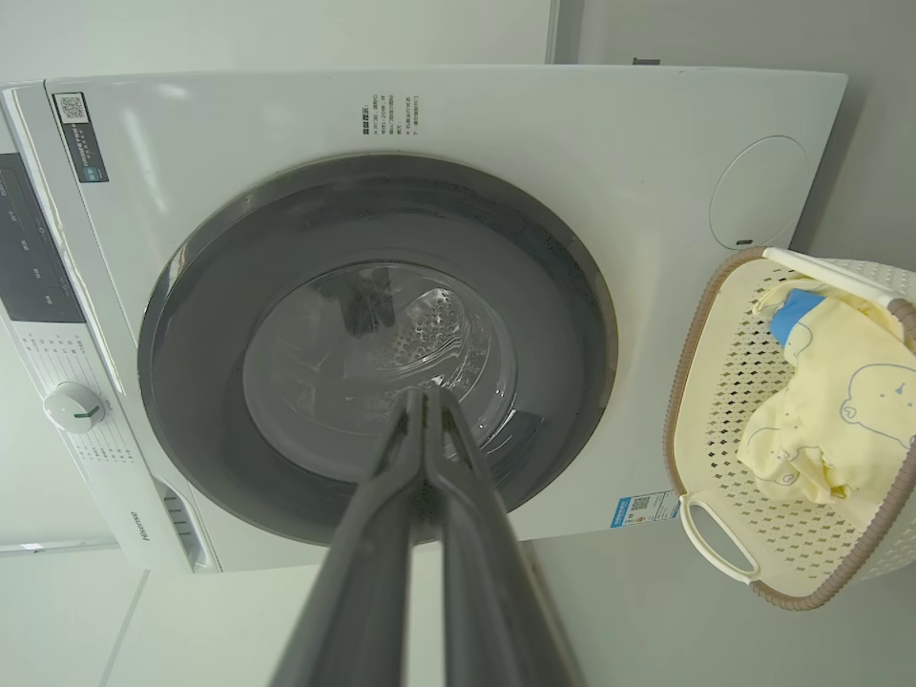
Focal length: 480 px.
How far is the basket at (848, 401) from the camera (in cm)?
38.9
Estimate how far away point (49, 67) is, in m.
0.741
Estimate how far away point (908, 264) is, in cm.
39.7
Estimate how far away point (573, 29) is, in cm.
80.9
